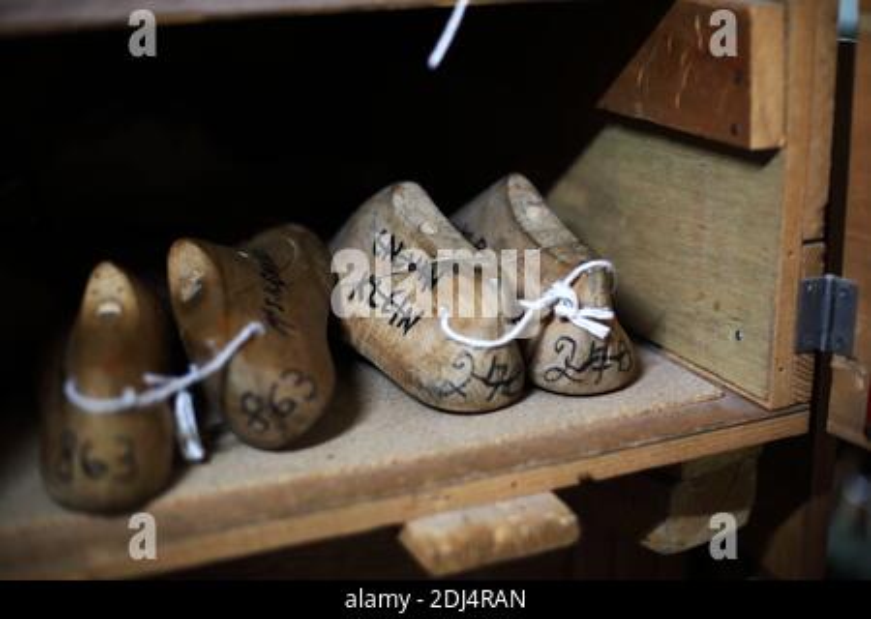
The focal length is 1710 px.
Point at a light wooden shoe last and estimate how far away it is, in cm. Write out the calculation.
Pixel: (103, 374)
Opposite edges: (99, 511), (120, 269)
Span in pixels = √((120 − 99)² + (511 − 269)²) = 243 px
True span ≈ 17.1 cm
Distance from the camera = focal length × true span / span in pixels = 1710 × 17.1 / 243 = 120.3 cm
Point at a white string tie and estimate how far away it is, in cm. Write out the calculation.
Pixel: (169, 391)
Opposite edges: (90, 412), (264, 331)
Span in pixels = √((264 − 90)² + (412 − 331)²) = 192 px
True span ≈ 13.8 cm
Distance from the camera = focal length × true span / span in pixels = 1710 × 13.8 / 192 = 122.9 cm
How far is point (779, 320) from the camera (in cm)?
132.6
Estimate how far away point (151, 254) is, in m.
1.58
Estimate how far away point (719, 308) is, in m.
1.39
